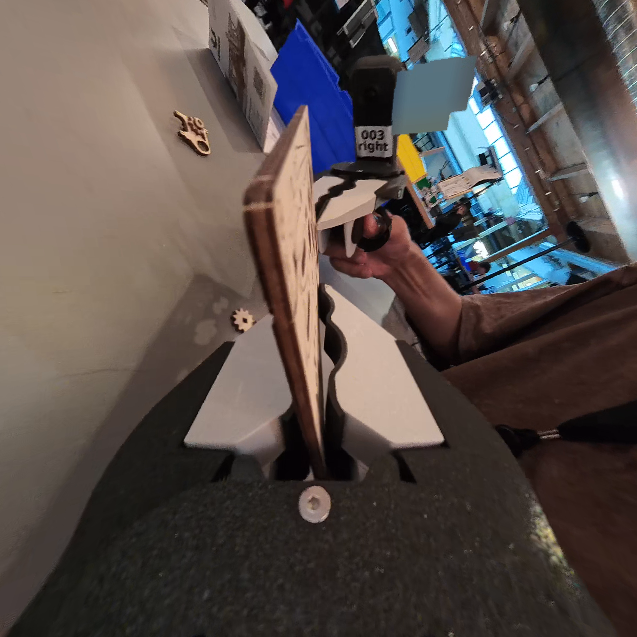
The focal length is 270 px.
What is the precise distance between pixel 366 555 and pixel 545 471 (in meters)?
0.306

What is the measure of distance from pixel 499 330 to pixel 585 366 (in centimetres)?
10.5

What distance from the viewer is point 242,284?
0.217 m

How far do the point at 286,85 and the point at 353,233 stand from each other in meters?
0.405

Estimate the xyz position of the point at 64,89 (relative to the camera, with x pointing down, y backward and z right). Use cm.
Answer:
(-14.1, -16.5, -15.7)

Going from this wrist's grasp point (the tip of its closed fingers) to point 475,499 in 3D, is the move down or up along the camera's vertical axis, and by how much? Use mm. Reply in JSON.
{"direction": "down", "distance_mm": 51}

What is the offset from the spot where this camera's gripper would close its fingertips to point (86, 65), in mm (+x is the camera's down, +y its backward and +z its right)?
(-161, -33, -161)

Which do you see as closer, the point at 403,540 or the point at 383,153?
the point at 403,540

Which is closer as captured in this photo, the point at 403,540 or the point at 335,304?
the point at 403,540

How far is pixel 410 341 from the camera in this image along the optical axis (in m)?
1.324

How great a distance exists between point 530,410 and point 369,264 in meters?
0.243

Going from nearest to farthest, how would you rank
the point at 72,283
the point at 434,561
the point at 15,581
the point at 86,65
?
the point at 434,561, the point at 15,581, the point at 72,283, the point at 86,65

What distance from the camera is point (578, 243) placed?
3005mm

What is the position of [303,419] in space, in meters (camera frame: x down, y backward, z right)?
(0.028, -0.073, -0.004)

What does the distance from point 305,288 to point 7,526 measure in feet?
0.393

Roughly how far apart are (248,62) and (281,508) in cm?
40.5

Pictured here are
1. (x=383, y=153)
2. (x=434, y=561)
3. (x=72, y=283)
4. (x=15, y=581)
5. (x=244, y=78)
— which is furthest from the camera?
(x=244, y=78)

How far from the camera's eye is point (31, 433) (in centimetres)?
9.6

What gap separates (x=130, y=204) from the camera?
0.549 ft

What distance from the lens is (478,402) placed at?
0.340 m

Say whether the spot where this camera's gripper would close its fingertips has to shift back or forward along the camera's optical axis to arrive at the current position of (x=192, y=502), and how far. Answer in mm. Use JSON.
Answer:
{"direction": "back", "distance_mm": 103}

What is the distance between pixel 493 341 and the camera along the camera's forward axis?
0.389 m

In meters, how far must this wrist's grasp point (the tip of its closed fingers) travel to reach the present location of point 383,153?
0.218

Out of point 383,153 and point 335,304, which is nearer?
point 335,304

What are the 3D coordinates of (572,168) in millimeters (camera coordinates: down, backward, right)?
(-2582, -4586, 4363)

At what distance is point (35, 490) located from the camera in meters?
0.091

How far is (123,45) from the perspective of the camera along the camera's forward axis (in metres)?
0.226
